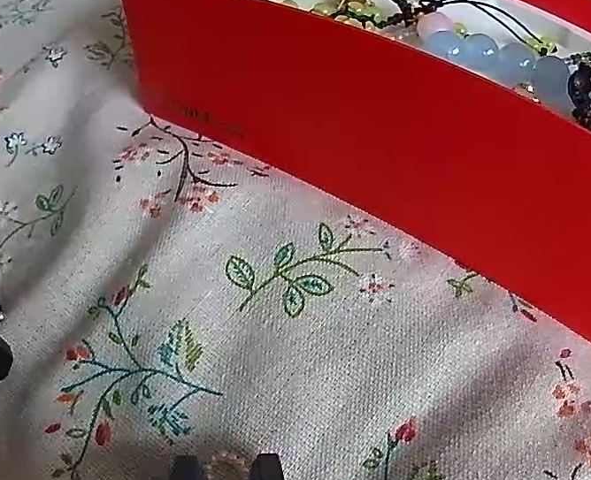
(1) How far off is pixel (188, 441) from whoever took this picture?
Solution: 11.7 centimeters
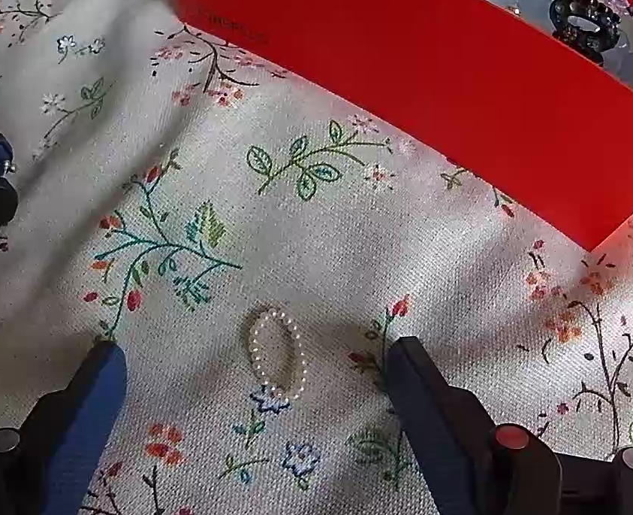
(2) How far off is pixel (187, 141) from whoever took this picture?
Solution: 13.6 centimeters
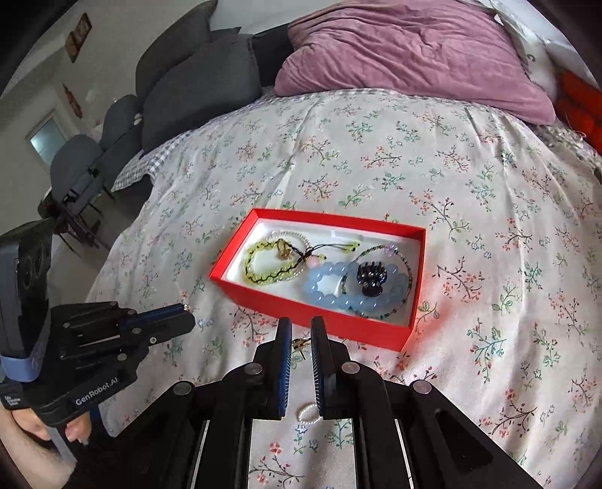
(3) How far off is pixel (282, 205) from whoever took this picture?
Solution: 31.2 centimeters
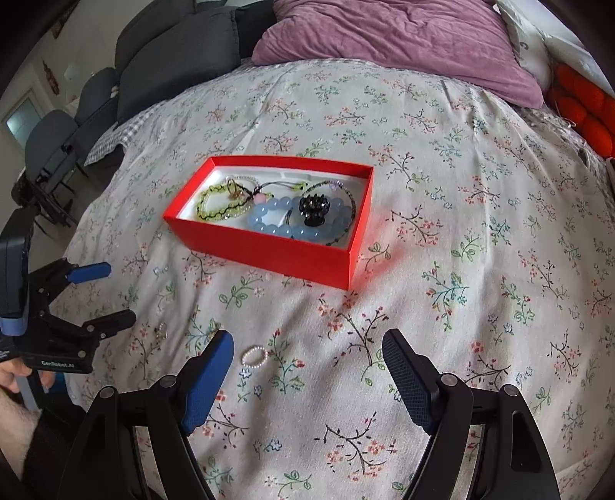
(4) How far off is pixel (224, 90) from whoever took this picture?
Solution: 39.0 centimeters
